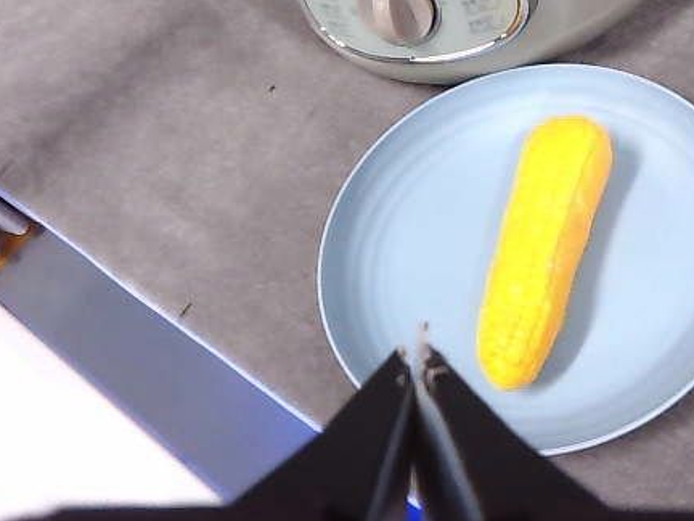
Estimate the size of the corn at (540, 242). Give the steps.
Physical size ~ 13.0 cm
Edges: (496, 385), (579, 116)
Size in the image = sqrt((579 - 496)**2 + (385 - 116)**2) = 282 px
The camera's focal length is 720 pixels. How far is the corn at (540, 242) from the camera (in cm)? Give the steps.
Distance = focal length * physical size / size in the image = 720 * 13.0 / 282 = 33.2 cm
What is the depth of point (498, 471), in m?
0.087
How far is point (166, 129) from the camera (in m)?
0.484
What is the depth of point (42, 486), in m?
0.399
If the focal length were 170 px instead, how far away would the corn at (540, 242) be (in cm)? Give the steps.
Distance = focal length * physical size / size in the image = 170 * 13.0 / 282 = 7.8 cm
